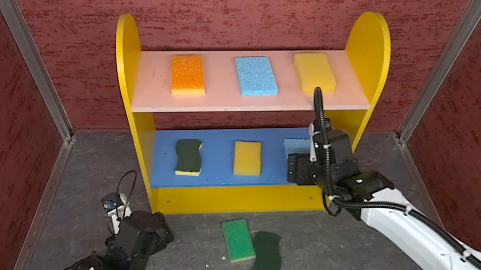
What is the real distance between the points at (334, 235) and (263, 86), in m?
0.497
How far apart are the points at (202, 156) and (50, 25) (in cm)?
55.2
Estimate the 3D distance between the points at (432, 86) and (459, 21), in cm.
20.6
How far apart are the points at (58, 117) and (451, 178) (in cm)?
125.6
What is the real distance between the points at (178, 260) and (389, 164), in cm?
75.2
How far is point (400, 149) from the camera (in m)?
1.244
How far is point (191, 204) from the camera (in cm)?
103.5
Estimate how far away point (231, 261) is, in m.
0.936
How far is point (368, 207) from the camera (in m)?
0.574
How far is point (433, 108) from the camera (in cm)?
111.3
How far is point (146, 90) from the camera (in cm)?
74.7
